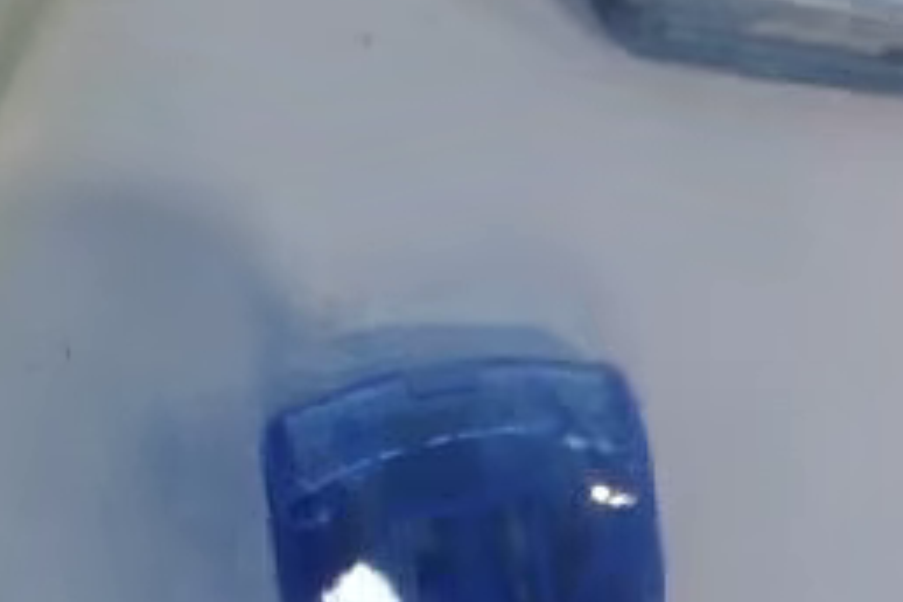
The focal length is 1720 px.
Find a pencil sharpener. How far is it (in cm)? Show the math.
Pixel: (463, 551)
Endpoints: (277, 581), (659, 533)
Span in pixels = sqrt((659 - 277)^2 + (581 - 533)^2) = 385 px
Physical span ≈ 3.6 cm
Distance from the camera = focal length * physical span / span in pixels = 1720 * 3.6 / 385 = 16.1 cm
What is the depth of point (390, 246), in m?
0.167
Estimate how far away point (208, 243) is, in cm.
16.5
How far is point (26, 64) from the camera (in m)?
0.158
